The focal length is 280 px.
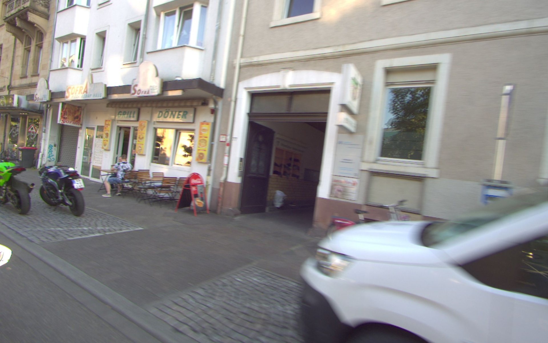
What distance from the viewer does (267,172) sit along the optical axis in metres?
9.30

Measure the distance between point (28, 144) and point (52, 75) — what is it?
18.3 feet

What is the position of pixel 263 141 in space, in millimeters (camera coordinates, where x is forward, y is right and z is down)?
(9084, -375, -1161)

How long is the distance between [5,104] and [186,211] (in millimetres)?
15346

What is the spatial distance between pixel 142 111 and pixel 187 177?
11.5 ft

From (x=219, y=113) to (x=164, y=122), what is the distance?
2662 mm

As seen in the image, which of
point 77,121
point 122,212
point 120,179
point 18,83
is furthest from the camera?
point 18,83

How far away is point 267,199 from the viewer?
9.45 metres

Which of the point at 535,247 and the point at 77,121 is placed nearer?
the point at 535,247

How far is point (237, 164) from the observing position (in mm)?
8063

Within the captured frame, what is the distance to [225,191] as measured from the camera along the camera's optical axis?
26.8 feet

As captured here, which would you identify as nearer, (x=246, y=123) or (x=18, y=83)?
(x=246, y=123)

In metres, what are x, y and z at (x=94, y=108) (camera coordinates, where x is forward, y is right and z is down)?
(12.62, -8.09, -3.06)

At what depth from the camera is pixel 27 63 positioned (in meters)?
17.6

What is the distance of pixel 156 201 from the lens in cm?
889

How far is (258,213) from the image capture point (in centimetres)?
908

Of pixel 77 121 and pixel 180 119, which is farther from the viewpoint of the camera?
pixel 77 121

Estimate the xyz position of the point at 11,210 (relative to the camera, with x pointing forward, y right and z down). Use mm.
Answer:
(6207, -5817, 661)

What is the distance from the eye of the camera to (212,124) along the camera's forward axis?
338 inches

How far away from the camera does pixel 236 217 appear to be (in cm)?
793

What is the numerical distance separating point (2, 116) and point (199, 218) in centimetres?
2014

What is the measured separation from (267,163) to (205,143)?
207 centimetres

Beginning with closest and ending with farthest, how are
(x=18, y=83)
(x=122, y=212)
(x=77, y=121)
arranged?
(x=122, y=212), (x=77, y=121), (x=18, y=83)
